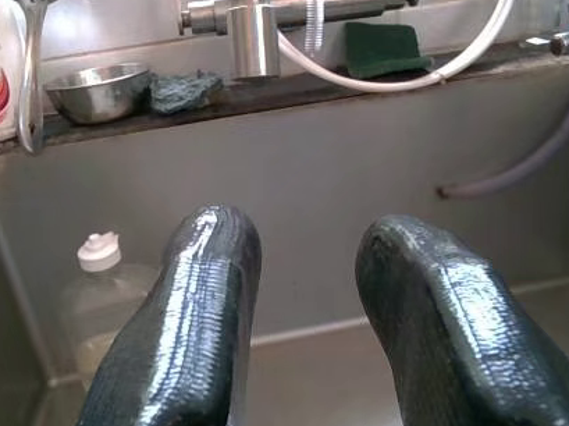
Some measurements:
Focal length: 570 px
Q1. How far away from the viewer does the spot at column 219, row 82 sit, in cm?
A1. The depth is 43.7 cm.

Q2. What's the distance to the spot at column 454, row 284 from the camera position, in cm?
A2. Estimated at 7.0 cm.

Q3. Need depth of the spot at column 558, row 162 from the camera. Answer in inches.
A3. 19.5 in, roughly.

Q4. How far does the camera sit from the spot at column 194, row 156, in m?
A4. 0.440 m.

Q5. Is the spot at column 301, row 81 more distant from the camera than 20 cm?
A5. Yes.

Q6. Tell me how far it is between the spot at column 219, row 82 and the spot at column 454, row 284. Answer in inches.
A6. My estimate is 15.4 in.

